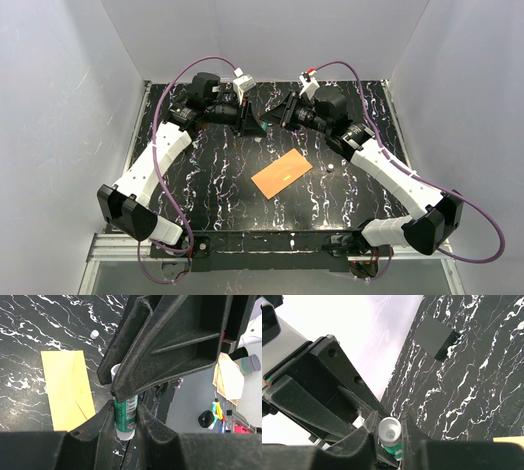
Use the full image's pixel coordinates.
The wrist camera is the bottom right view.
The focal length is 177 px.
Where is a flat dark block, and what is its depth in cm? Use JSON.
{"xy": [435, 338], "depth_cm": 56.6}
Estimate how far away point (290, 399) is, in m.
0.130
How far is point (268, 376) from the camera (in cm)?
13.6
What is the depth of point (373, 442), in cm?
8.4
